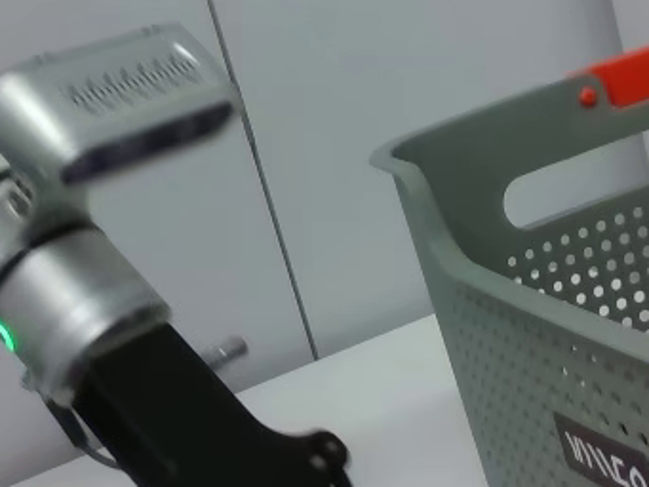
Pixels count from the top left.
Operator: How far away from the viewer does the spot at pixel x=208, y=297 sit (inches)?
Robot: 33.0 inches
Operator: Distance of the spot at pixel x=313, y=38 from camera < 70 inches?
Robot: yes
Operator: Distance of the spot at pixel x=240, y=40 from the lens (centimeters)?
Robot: 80.6 centimeters
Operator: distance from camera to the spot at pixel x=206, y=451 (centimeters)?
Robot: 43.8 centimeters
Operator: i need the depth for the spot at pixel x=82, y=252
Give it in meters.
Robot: 0.470 meters
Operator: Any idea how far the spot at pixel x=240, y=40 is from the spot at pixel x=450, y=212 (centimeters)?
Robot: 31.4 centimeters
